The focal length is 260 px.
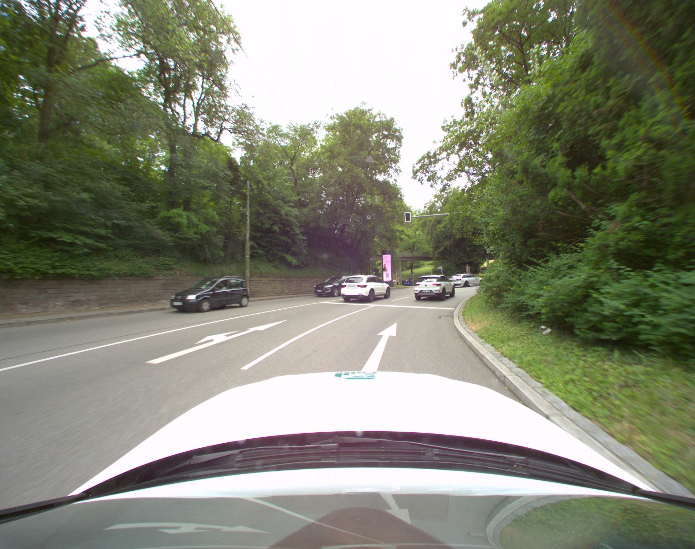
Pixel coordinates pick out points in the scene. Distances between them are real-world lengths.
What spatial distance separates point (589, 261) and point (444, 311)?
7401mm

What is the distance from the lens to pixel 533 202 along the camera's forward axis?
5259 mm

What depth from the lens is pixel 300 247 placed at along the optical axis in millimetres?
25559

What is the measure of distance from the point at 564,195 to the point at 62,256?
1749cm

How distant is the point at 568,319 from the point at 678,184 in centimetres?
201

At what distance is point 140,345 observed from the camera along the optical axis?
555cm

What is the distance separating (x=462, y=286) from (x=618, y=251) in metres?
27.0

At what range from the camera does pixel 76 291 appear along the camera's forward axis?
11.5 m

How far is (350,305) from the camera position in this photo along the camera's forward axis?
13.5 metres

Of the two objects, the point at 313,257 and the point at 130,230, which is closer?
the point at 130,230

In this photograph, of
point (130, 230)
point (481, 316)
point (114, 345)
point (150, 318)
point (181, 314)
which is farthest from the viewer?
point (130, 230)

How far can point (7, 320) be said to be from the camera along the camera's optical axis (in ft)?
25.6

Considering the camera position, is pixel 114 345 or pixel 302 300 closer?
pixel 114 345

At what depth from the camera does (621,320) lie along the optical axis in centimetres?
343

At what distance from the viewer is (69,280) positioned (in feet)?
37.1

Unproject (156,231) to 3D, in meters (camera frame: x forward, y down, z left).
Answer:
(14.47, -2.28, 10.89)

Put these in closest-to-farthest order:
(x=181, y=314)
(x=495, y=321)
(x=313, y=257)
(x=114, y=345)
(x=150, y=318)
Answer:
(x=114, y=345) < (x=495, y=321) < (x=150, y=318) < (x=181, y=314) < (x=313, y=257)

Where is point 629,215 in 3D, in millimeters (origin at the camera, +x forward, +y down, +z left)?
(3427, -750, -3647)

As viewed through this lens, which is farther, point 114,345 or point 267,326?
point 267,326

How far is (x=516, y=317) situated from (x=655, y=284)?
3425mm

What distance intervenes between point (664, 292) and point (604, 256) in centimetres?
116

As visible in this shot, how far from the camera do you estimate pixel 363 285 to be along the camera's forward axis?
49.6 ft

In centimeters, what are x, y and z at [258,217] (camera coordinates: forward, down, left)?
(2384, -502, 864)
